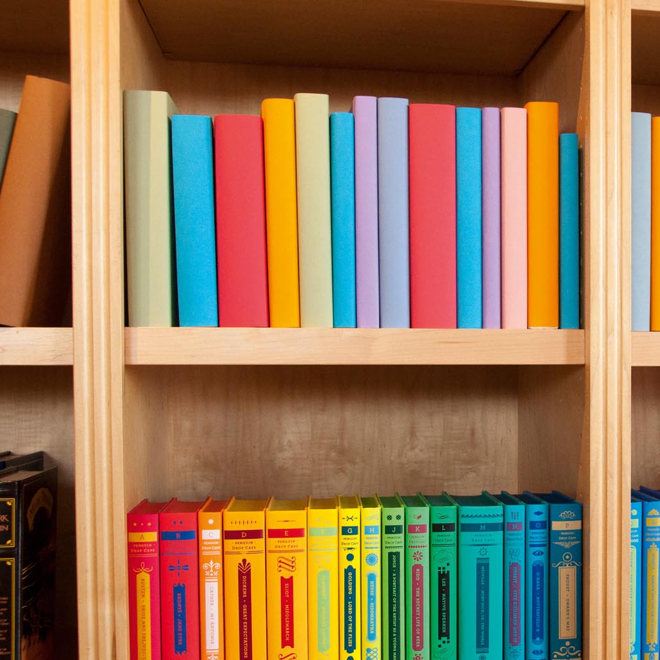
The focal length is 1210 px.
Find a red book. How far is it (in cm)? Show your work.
Location: (432, 216)
Edges: (430, 103), (434, 326)
Apparent span = √((434 − 430)² + (326 − 103)²) = 223 px
Real span ≈ 22.8 cm
Distance from the camera = focal length × real span ÷ apparent span = 1210 × 22.8 ÷ 223 = 123.7 cm
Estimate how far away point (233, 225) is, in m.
1.206
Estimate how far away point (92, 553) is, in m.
1.144
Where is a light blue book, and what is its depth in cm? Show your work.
Location: (394, 214)
Edges: (392, 99), (394, 326)
Apparent span = √((394 − 392)² + (326 − 99)²) = 227 px
Real span ≈ 23.1 cm
Distance from the camera = focal length × real span ÷ apparent span = 1210 × 23.1 ÷ 227 = 123.1 cm
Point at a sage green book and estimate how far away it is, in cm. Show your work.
Location: (149, 207)
Edges: (145, 90), (151, 325)
Apparent span = √((151 − 145)² + (325 − 90)²) = 235 px
Real span ≈ 23.1 cm
Distance from the camera = focal length × real span ÷ apparent span = 1210 × 23.1 ÷ 235 = 118.9 cm
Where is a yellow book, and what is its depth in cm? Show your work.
Location: (281, 211)
Edges: (277, 99), (285, 326)
Apparent span = √((285 − 277)² + (326 − 99)²) = 227 px
Real span ≈ 22.8 cm
Distance from the camera = focal length × real span ÷ apparent span = 1210 × 22.8 ÷ 227 = 121.5 cm
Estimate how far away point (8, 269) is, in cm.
116.3
